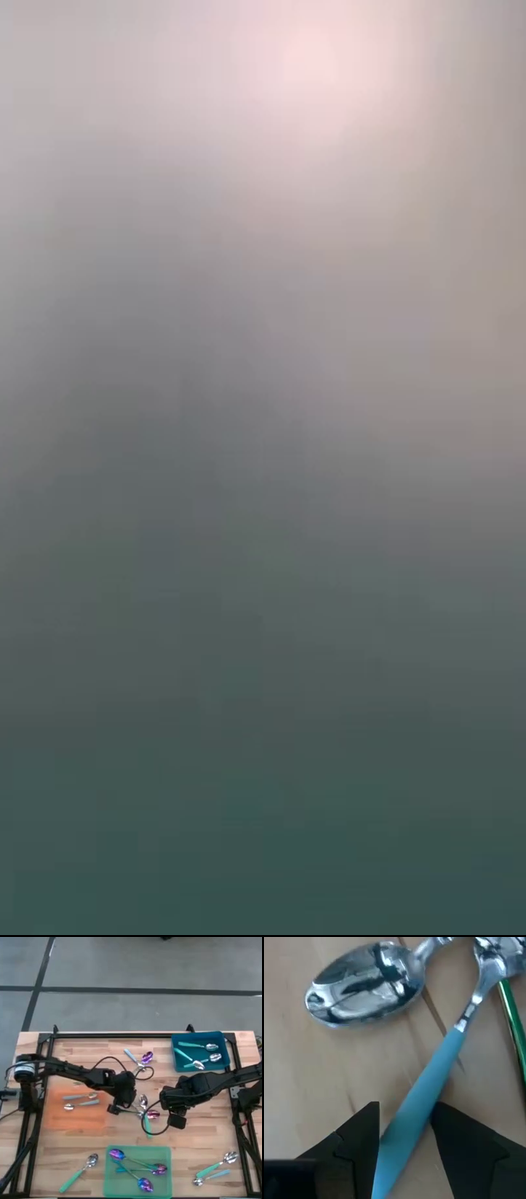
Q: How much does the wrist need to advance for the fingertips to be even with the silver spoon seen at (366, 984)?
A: 0.006 metres
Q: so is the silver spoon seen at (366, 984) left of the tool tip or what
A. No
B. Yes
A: B.
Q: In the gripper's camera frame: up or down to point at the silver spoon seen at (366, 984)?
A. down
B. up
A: B.
